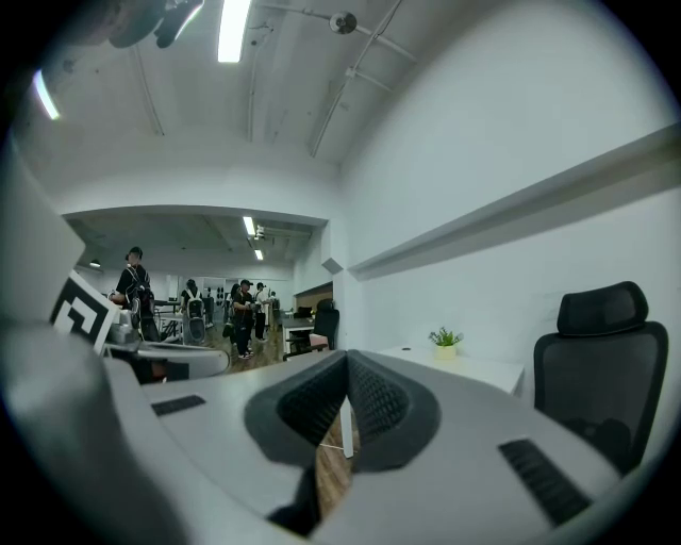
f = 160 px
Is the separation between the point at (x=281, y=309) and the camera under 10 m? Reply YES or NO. YES
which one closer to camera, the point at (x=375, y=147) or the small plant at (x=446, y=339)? the small plant at (x=446, y=339)
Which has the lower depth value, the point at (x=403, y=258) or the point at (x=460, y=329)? the point at (x=460, y=329)
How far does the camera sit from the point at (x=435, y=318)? 0.94 m
